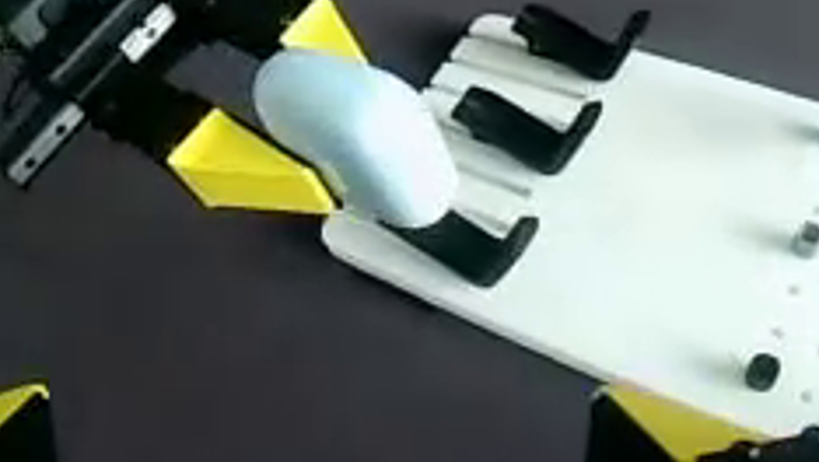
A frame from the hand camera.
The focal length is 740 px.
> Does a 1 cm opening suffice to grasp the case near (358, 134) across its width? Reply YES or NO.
NO.
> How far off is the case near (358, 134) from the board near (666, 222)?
Best guess: 17.9 cm.
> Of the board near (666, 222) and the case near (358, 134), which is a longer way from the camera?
Probably the board.
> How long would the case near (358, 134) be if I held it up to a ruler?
around 5.6 cm
